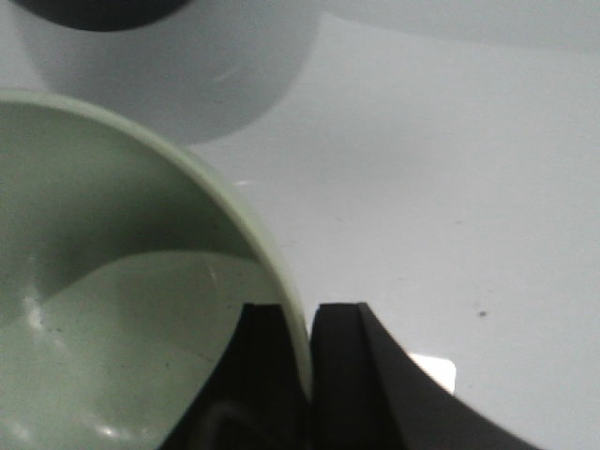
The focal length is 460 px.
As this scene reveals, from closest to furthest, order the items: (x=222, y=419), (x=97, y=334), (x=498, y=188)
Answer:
(x=222, y=419) < (x=97, y=334) < (x=498, y=188)

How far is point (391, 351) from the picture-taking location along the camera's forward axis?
90mm

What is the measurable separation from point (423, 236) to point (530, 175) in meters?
0.064

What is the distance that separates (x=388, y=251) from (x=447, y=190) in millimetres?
45

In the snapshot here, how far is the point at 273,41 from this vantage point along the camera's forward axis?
9.84 inches

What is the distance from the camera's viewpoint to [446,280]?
0.248 metres

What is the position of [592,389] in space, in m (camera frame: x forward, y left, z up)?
(0.245, -0.156, -0.092)

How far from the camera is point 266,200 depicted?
25.2 cm

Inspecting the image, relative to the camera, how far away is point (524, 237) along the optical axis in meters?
0.245

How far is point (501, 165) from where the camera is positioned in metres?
0.245

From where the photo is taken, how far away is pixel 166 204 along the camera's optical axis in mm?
149

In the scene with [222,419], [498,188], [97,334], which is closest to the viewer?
[222,419]

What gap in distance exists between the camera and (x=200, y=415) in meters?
0.075

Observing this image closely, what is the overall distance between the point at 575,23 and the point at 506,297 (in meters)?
0.147

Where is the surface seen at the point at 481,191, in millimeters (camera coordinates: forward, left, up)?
(246, -98, 12)

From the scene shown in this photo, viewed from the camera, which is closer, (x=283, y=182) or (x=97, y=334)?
(x=97, y=334)

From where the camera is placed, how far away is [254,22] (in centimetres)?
25.0

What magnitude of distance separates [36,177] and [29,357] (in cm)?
5.7

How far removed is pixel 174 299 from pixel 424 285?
146mm

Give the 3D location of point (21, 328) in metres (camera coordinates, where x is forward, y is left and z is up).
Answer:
(0.147, 0.087, -0.036)

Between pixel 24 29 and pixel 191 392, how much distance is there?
227mm

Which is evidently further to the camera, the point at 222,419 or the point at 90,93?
the point at 90,93

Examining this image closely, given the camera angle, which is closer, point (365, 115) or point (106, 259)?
point (106, 259)
